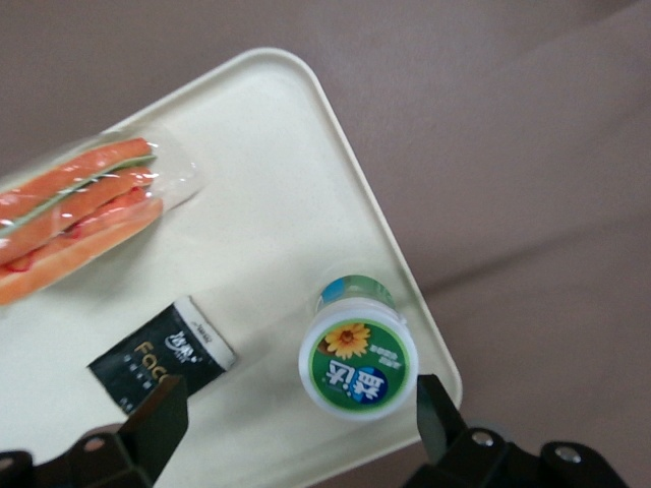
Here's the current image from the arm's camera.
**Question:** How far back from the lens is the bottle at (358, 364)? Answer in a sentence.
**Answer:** The distance between the camera and the bottle at (358, 364) comes out to 17.7 centimetres.

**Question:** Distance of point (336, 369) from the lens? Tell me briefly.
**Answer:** The camera depth at point (336, 369) is 17.9 centimetres.

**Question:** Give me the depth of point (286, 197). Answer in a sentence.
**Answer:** Seen from the camera, point (286, 197) lies at a depth of 25.1 centimetres.

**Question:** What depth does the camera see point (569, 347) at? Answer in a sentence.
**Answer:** From where the picture was taken, point (569, 347) is about 25.4 centimetres away.

